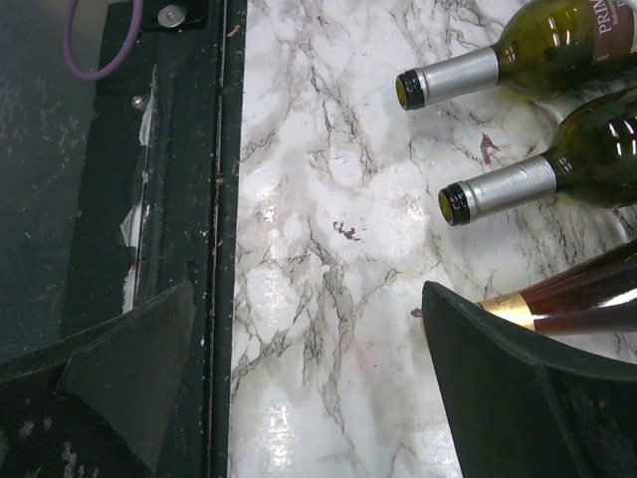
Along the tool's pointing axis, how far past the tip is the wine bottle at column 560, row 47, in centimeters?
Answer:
18.7 centimeters
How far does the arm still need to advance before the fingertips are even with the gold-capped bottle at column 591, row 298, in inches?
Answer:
1.5 inches
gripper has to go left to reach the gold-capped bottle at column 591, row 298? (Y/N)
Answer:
N
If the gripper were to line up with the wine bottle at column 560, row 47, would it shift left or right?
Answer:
right
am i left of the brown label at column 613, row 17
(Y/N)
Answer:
Y
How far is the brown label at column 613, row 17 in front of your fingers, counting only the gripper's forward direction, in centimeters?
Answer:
19.0 centimeters
